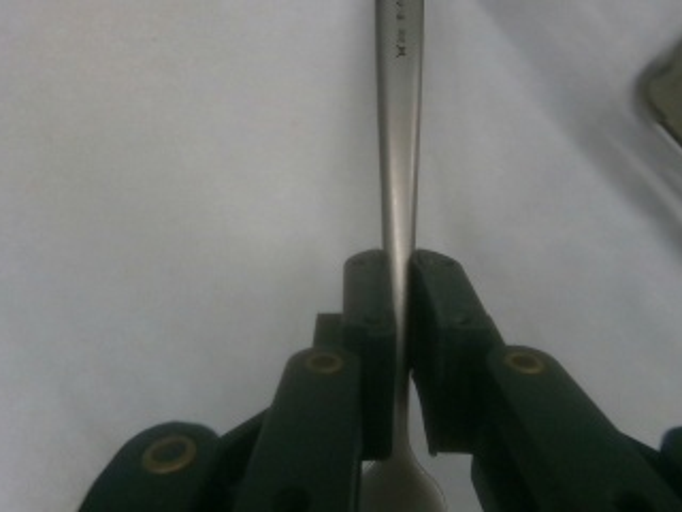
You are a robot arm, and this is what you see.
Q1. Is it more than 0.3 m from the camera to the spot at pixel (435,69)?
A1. Nope

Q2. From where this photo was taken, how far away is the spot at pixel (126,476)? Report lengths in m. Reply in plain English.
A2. The range from the camera to the spot at pixel (126,476) is 0.053 m.

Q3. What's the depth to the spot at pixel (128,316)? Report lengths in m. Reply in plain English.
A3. The camera's distance to the spot at pixel (128,316) comes out to 0.136 m.

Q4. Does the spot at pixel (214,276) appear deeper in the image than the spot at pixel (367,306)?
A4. Yep

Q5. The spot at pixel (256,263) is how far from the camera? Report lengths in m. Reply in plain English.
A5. Measured from the camera, the spot at pixel (256,263) is 0.135 m away.

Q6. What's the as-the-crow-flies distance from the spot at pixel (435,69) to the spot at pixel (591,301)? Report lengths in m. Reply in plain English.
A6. The distance separating the spot at pixel (435,69) and the spot at pixel (591,301) is roughly 0.082 m.

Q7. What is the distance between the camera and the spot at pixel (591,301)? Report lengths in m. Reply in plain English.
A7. The scene depth at the spot at pixel (591,301) is 0.131 m.

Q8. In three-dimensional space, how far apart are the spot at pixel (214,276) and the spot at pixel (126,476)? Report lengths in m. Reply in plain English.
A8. The spot at pixel (214,276) and the spot at pixel (126,476) sit about 0.086 m from each other.

